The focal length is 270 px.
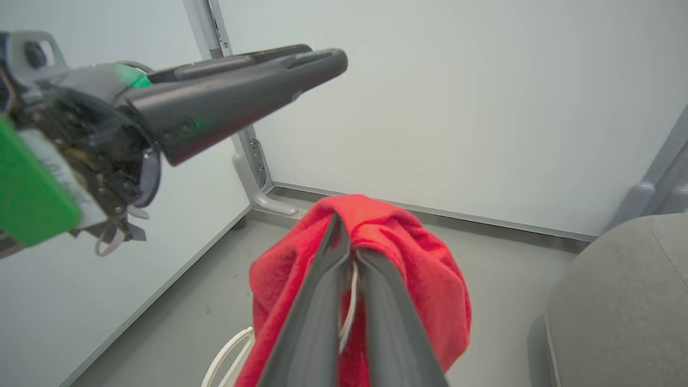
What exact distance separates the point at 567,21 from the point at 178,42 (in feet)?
2.337

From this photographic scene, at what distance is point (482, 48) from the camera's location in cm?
47.5

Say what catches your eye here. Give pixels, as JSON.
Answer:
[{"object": "jersey", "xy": [408, 269]}]

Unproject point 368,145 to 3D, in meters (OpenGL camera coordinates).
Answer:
(0.066, 0.123, -0.684)

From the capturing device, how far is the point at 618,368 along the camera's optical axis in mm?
244

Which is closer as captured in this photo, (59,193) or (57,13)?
(59,193)

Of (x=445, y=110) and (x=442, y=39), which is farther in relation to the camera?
(x=445, y=110)

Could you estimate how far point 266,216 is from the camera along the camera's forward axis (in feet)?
2.902

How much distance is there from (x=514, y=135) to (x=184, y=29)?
718 mm

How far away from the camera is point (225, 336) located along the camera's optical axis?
0.566 meters

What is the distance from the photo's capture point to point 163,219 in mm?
558

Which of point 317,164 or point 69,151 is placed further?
point 317,164

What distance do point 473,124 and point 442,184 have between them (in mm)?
166

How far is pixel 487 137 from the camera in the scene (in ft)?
1.842

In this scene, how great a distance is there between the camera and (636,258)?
0.912 feet

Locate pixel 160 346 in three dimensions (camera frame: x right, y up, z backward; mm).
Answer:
(-399, -338, -559)

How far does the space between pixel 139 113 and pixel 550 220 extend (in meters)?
0.767

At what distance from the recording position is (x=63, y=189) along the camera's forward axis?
3.18 inches
